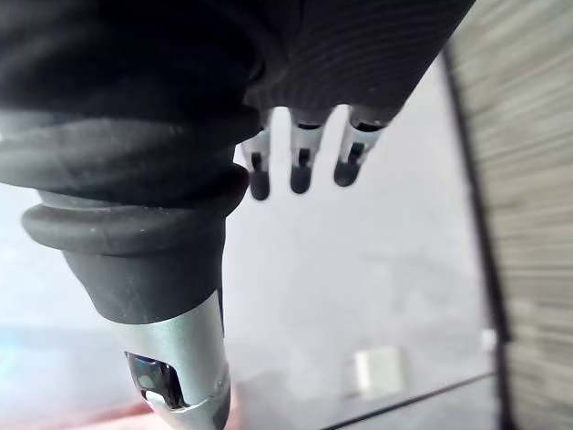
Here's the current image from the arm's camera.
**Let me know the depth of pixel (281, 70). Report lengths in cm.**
Pixel (281, 70) sits about 6.5 centimetres away.

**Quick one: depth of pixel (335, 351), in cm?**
It's 53.4 centimetres away.

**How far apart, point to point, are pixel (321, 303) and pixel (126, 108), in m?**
Around 0.546 metres, point to point.

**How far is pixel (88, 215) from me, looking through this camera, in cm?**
The camera is 4.9 centimetres from pixel (88, 215).

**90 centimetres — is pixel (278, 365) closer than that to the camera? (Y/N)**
Y

